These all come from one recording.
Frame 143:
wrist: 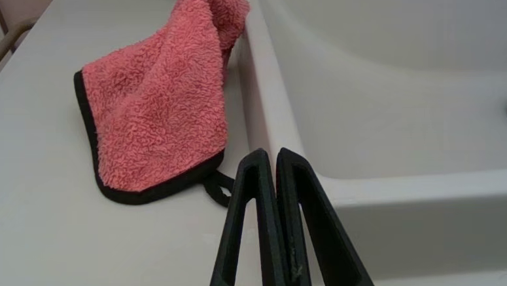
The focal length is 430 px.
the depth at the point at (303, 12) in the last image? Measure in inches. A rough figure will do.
approximately 19 inches
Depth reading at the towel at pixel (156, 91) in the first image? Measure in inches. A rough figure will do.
approximately 10 inches
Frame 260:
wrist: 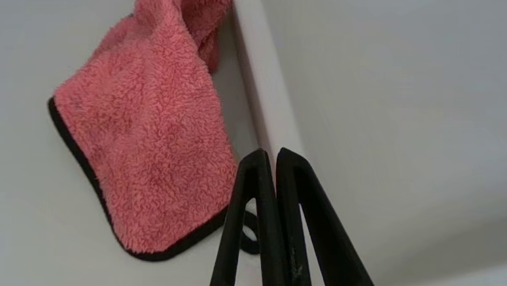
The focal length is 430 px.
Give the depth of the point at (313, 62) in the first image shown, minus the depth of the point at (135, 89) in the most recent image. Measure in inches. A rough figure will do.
10 inches
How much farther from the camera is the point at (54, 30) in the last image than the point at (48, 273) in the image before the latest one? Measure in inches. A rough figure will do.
5 inches
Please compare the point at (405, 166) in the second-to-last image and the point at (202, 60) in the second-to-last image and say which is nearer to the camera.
the point at (202, 60) in the second-to-last image
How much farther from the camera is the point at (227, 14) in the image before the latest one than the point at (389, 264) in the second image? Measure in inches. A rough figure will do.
2 inches
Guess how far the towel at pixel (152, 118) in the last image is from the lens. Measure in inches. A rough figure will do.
approximately 8 inches
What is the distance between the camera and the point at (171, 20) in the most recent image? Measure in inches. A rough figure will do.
approximately 8 inches
